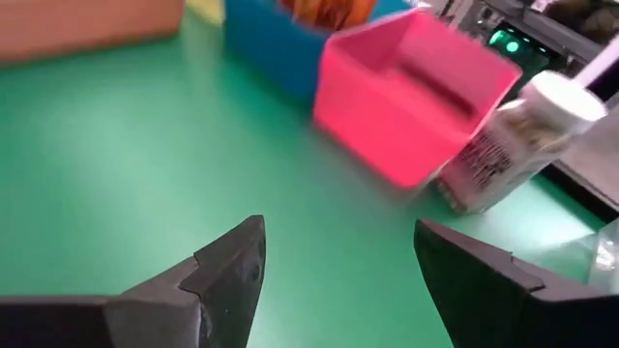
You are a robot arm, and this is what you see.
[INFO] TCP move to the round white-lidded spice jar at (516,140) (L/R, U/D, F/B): Right: 12.0 centimeters / up: 0.5 centimeters / forward: 10.3 centimeters
